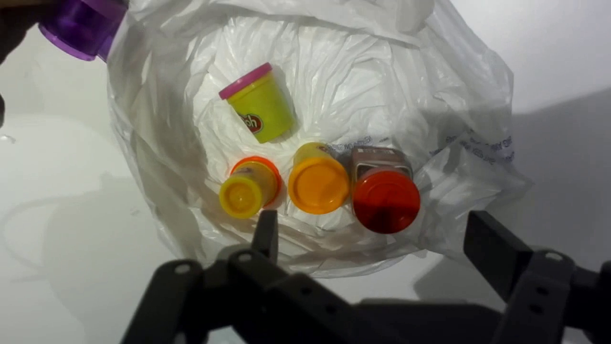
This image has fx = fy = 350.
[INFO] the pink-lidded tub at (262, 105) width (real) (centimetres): 4
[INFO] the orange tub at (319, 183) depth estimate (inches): 11
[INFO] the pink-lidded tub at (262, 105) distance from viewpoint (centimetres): 29
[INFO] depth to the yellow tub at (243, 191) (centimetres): 29
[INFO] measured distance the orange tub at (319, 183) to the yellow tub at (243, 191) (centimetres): 6
